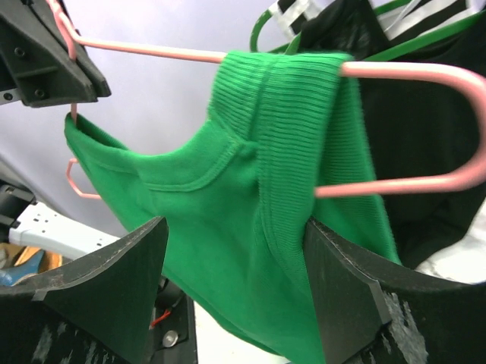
Of the fabric at 281,134 and the black cloth at 422,130, the manipulator's fingertips sit nearer to the fabric.
